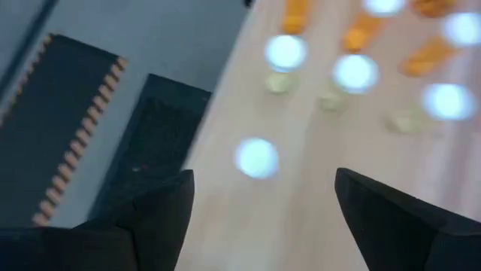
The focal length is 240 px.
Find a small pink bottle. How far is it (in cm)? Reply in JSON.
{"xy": [256, 157], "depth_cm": 16.1}
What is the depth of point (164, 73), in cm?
129.0
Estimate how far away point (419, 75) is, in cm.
23.2
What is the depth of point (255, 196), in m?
0.217
